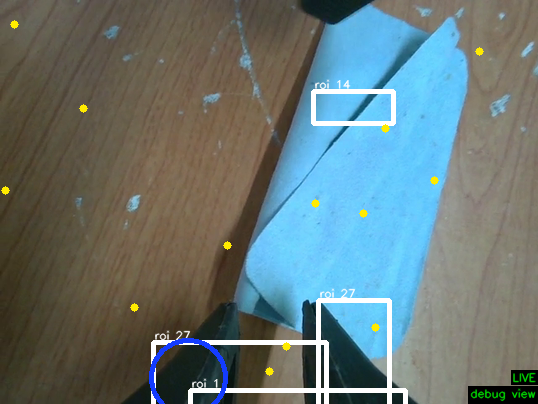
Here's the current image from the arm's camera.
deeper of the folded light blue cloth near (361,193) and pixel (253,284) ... the folded light blue cloth near (361,193)
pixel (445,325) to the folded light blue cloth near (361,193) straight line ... 5.7cm
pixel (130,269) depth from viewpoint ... 11.0cm
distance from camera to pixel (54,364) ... 10.2cm
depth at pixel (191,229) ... 11.5cm
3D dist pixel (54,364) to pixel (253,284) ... 6.8cm
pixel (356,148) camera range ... 12.2cm
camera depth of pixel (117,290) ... 10.8cm
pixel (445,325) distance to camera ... 12.0cm
